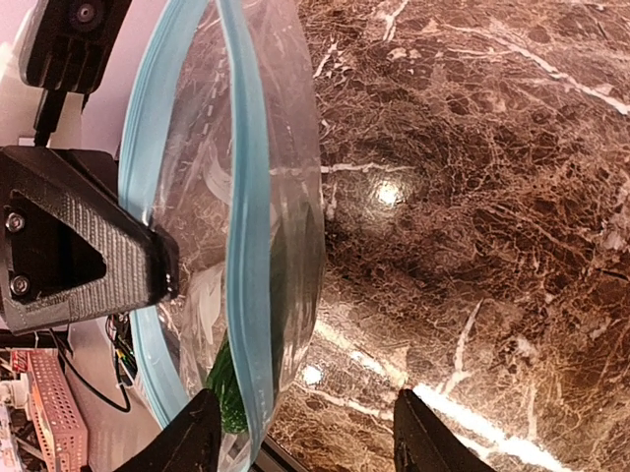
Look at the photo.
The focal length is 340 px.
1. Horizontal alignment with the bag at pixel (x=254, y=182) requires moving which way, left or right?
left
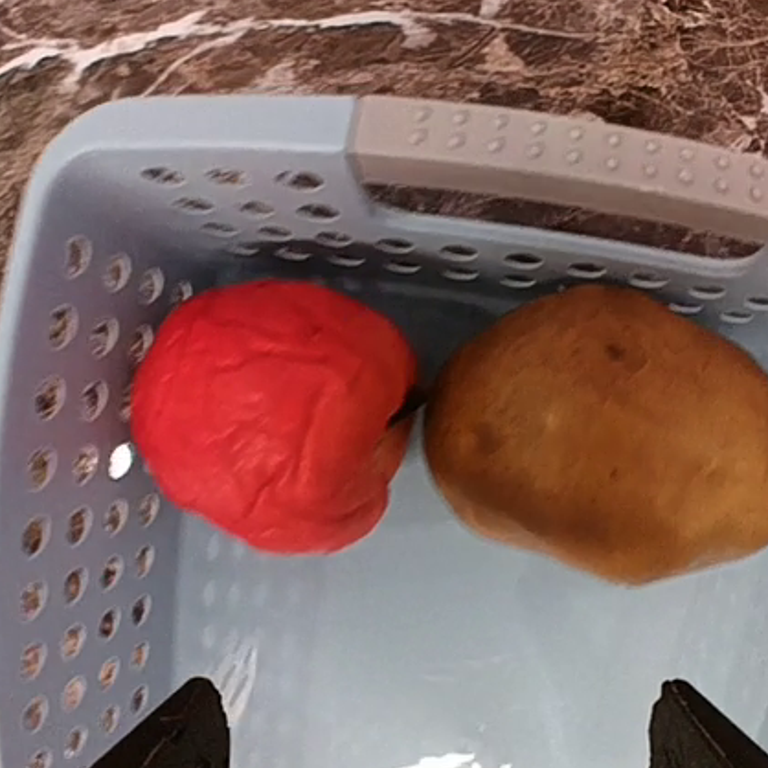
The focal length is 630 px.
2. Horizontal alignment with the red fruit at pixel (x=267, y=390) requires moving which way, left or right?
left
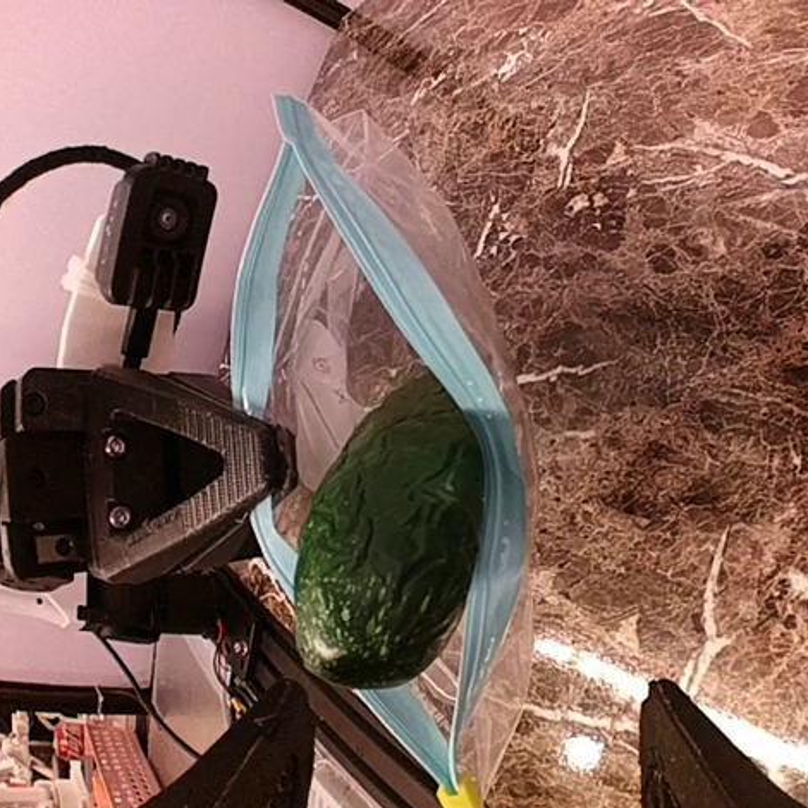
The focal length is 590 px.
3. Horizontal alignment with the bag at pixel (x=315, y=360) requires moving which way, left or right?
left
